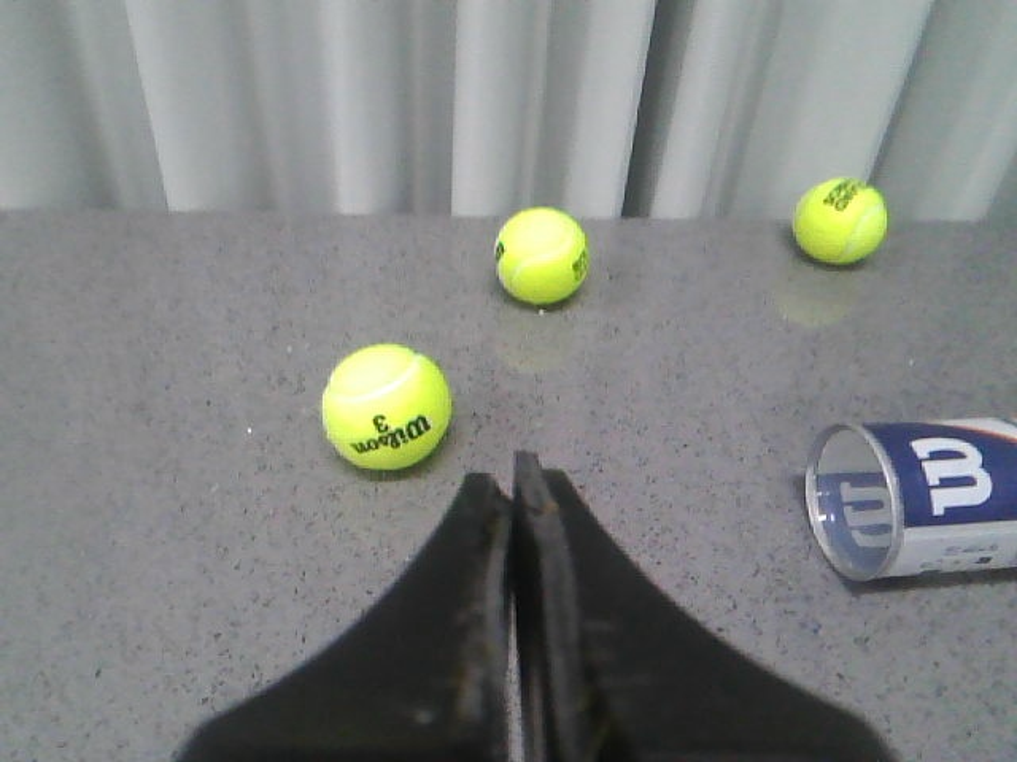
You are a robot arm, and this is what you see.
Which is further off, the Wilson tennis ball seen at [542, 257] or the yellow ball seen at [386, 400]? The Wilson tennis ball.
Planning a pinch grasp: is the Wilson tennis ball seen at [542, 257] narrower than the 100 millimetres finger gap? Yes.
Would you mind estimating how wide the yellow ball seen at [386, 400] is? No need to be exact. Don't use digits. Sixty-seven millimetres.
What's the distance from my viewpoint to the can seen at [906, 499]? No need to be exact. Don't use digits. Three hundred forty-seven millimetres.
